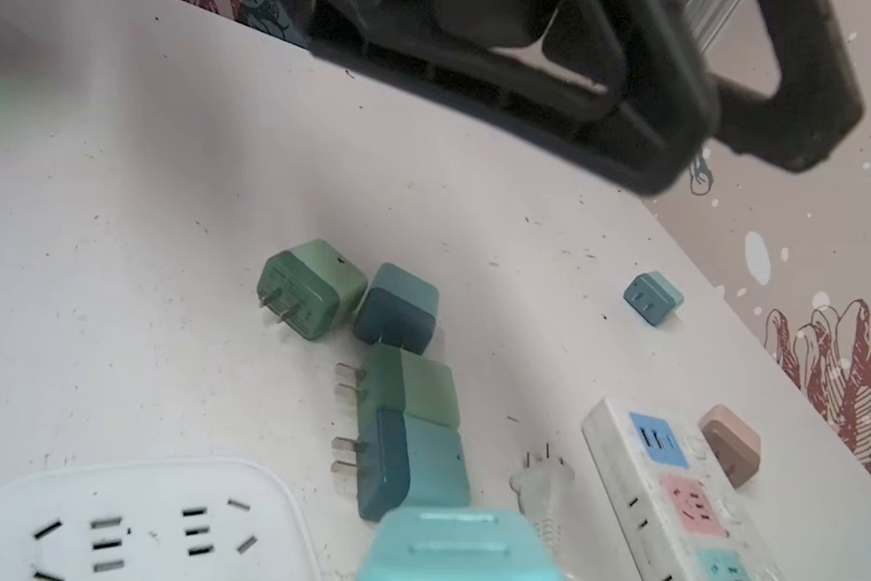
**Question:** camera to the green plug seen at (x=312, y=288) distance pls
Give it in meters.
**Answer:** Approximately 0.303 m

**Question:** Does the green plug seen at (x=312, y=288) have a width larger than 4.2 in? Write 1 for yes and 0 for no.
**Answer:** 0

